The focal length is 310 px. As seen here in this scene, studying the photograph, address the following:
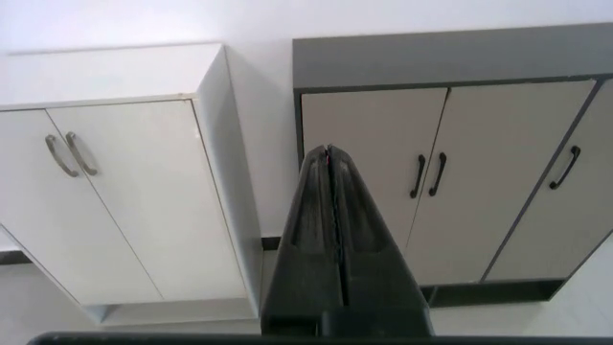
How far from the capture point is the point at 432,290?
115.0 centimetres

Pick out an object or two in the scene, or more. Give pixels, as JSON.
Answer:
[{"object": "white cabinet", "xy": [125, 182]}]
